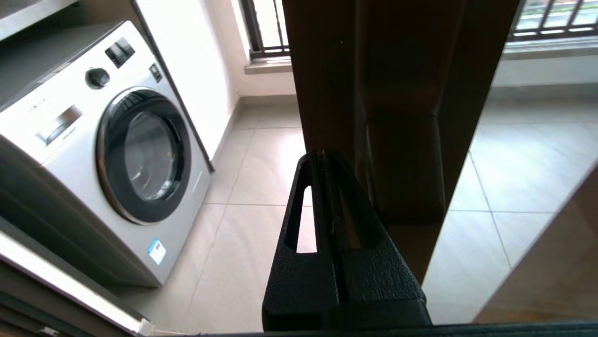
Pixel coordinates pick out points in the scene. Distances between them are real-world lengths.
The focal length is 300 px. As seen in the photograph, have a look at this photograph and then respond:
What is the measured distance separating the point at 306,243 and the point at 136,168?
708 millimetres

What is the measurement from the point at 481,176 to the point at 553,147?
1.393 ft

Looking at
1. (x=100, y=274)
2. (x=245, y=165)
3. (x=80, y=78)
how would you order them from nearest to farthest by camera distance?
(x=80, y=78)
(x=100, y=274)
(x=245, y=165)

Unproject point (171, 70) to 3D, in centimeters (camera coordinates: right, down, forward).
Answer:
(-53.7, -41.7, 127.8)

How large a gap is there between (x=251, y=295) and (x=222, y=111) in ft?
3.413

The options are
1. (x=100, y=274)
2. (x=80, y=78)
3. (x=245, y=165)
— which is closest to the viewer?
(x=80, y=78)

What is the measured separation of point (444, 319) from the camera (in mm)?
1014

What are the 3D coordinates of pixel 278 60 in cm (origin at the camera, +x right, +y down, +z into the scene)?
(-11.8, -65.6, 181.3)

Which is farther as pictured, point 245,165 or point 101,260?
point 245,165

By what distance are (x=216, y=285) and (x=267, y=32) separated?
4.618 feet

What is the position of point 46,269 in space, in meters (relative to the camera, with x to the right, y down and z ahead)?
(-0.623, 0.248, 0.741)

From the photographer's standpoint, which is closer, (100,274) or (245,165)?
(100,274)

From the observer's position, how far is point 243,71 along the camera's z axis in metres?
1.839

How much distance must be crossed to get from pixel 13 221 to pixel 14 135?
1.217ft

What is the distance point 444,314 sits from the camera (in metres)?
1.029

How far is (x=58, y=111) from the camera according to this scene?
78.0cm

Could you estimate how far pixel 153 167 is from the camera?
3.706ft

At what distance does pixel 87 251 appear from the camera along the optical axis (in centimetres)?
102.4

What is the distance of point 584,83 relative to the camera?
5.256 ft

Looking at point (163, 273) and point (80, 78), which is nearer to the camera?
point (80, 78)

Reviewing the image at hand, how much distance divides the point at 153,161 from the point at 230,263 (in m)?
0.516

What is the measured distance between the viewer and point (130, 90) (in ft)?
3.228

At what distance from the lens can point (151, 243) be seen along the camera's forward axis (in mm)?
1106
